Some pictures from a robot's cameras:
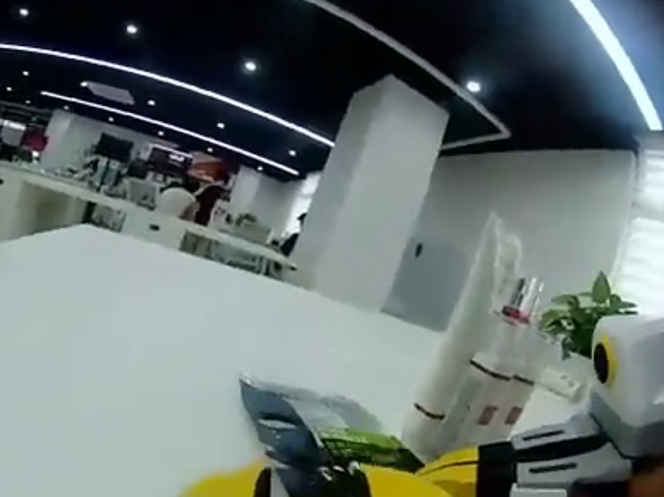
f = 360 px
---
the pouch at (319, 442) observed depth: 20 cm
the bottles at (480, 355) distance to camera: 23 cm
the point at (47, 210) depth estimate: 213 cm
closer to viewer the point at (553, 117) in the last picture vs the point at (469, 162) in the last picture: The point at (553, 117) in the last picture
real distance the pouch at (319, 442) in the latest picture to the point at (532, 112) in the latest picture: 331 cm
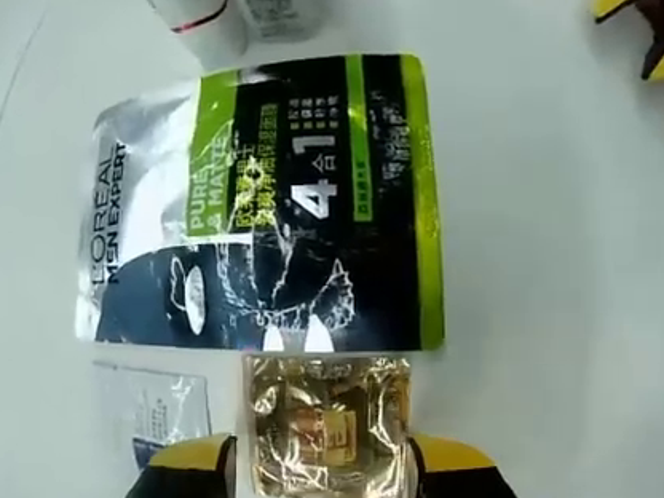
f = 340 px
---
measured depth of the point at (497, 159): 12 cm
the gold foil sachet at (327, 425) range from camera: 11 cm
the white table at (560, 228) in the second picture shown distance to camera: 12 cm
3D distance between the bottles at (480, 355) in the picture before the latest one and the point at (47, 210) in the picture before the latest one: 296 cm
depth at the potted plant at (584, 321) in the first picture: 87 cm
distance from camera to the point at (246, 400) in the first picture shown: 22 cm
